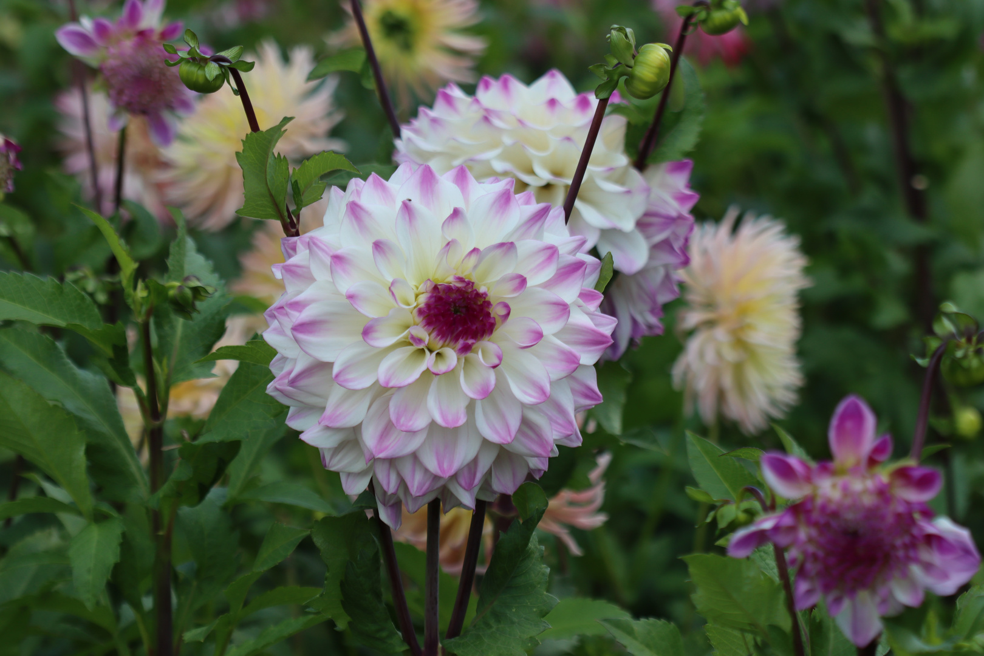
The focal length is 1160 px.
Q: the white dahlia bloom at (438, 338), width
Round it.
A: 0.12m
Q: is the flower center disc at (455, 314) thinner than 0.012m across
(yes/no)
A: no
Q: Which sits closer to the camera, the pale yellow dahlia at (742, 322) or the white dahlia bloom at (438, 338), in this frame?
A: the white dahlia bloom
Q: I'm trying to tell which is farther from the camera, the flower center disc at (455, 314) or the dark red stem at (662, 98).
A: the dark red stem
